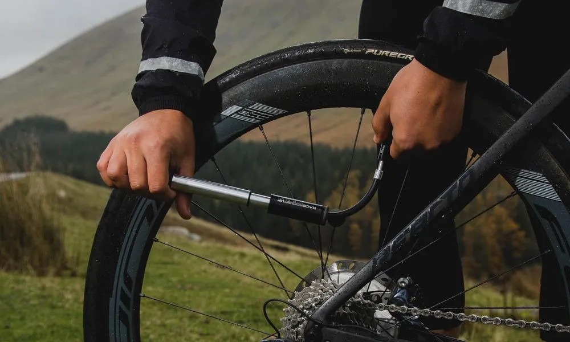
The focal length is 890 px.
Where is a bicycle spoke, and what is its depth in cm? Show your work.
Position in the image: (316, 189)
Opposite edges: (309, 110), (322, 277)
Span in the image = √((322 − 309)² + (277 − 110)²) = 168 px
Actual span ≈ 23.0 cm
Depth = focal length × actual span / span in the image = 890 × 23.0 / 168 = 121.8 cm
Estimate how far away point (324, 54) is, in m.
1.173
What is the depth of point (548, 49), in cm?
133.1
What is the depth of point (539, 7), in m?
1.310
